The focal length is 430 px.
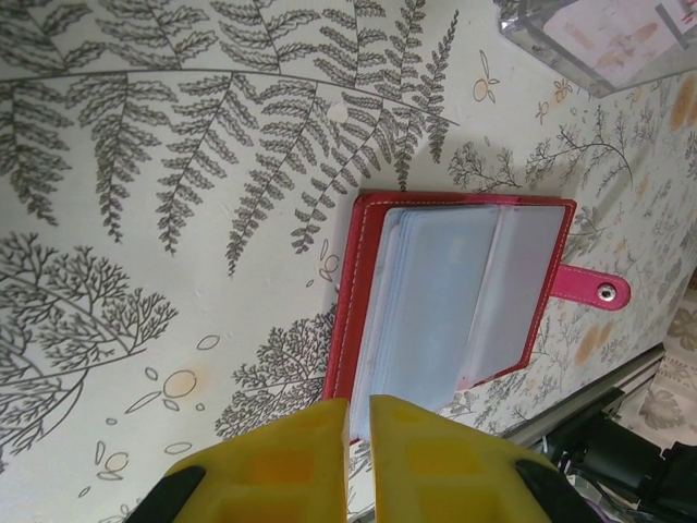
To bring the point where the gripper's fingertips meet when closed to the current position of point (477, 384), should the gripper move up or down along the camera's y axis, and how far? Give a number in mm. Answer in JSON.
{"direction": "down", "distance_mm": 31}

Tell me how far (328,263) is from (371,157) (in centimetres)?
3.7

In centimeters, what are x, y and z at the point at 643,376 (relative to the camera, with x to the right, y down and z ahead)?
(41.6, 16.3, 60.0)

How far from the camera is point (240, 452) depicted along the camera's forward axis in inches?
2.67

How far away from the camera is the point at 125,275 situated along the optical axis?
0.100 meters

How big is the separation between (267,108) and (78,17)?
42 millimetres

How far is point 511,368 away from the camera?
0.247m

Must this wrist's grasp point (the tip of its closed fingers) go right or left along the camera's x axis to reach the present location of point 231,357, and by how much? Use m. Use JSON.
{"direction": "left", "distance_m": 0.038}

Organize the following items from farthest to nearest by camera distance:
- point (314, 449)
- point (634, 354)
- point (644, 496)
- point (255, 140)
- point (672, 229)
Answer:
point (634, 354) > point (672, 229) > point (644, 496) > point (255, 140) > point (314, 449)

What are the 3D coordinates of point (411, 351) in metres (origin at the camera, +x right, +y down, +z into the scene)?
(0.023, 0.035, 0.167)

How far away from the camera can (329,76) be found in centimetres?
11.6

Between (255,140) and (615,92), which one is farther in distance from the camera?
(615,92)

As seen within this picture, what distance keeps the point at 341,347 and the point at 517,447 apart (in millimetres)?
85

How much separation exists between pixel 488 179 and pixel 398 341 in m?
0.081

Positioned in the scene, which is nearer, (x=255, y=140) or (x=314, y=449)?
(x=314, y=449)

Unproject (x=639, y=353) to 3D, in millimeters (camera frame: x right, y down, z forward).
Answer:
(364, 116, 532)

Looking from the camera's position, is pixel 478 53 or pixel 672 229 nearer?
pixel 478 53

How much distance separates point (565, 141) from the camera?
0.712ft

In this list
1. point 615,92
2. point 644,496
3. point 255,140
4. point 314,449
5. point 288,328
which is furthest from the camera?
point 644,496

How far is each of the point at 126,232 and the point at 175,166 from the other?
1.9cm

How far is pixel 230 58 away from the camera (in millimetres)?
98

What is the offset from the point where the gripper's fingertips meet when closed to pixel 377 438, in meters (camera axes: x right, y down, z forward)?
(0.002, -0.005, -0.023)

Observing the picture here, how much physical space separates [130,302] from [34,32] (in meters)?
0.058

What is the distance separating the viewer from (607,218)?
294 millimetres

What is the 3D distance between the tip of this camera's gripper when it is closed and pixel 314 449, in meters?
0.026

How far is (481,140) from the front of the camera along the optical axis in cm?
17.1

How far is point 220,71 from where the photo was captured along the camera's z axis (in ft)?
0.321
